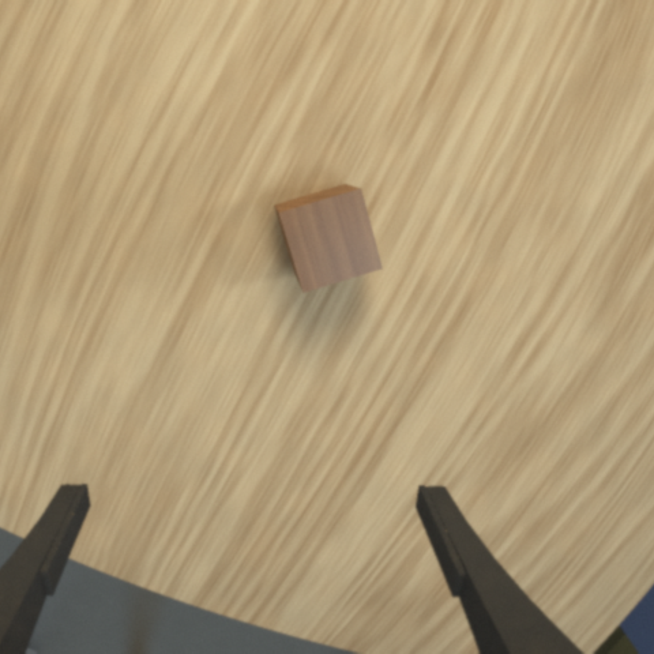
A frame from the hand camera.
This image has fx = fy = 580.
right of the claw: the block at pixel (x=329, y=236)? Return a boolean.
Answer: true
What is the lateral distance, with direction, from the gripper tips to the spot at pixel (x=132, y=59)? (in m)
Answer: left: 0.045
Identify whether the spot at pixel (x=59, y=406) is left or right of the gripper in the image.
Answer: left
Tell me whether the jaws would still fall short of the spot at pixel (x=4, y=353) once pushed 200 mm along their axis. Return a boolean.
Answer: false
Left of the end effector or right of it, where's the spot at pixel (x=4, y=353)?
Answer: left
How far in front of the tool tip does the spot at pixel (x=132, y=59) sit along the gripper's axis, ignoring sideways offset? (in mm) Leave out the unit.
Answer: 115
